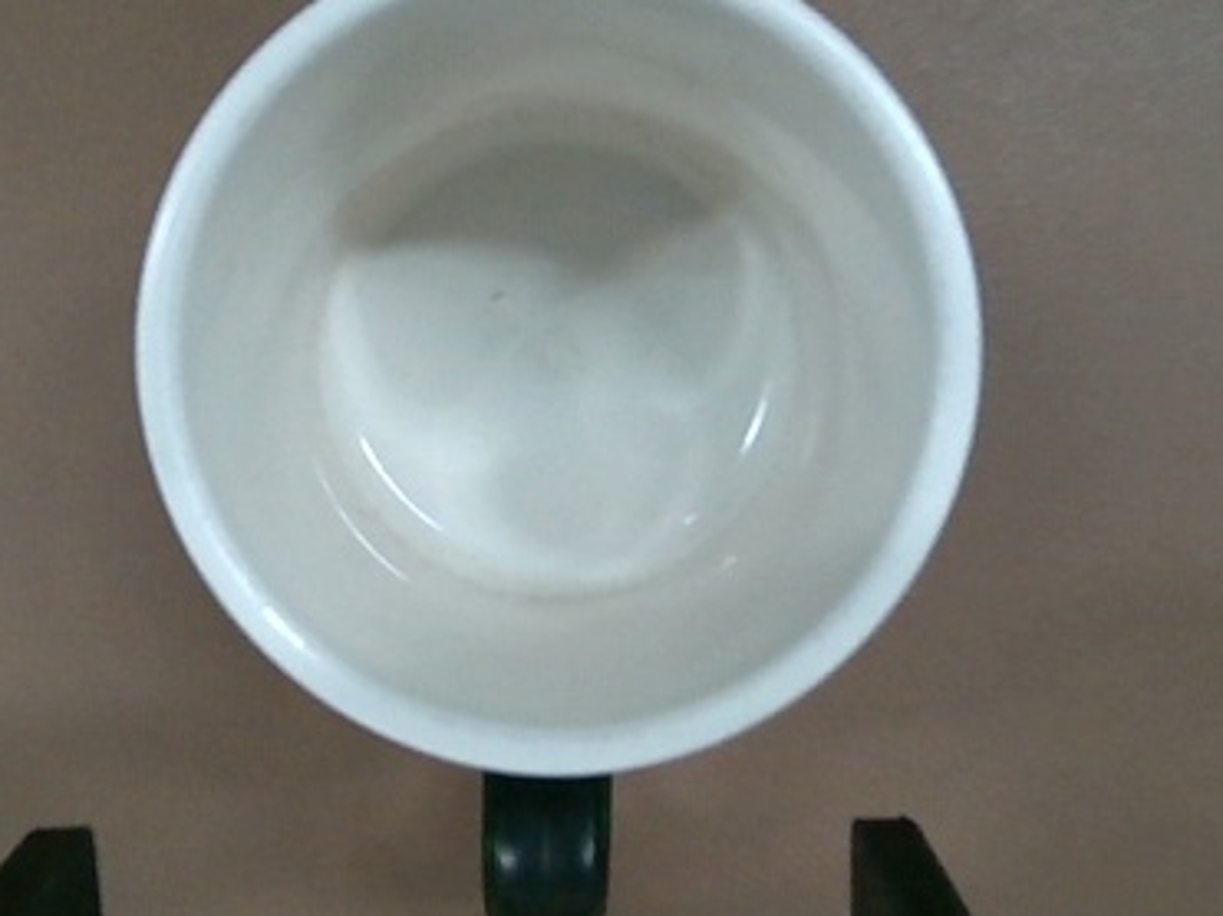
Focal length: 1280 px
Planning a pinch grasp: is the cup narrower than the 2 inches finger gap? no
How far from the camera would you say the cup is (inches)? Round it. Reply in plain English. The depth at the cup is 9 inches.
